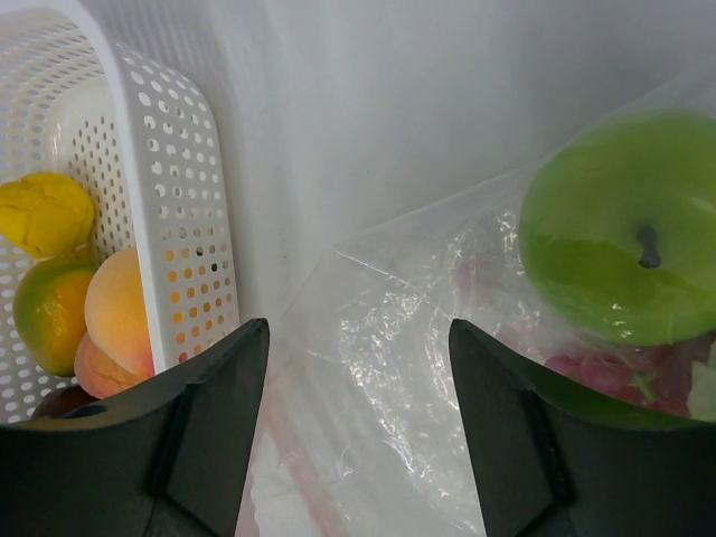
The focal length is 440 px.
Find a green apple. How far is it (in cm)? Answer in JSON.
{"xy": [618, 218], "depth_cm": 13.3}
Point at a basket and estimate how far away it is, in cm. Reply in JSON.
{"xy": [95, 112], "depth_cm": 33.7}
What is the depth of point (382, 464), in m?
0.276
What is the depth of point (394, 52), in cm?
22.7
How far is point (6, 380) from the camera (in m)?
0.356
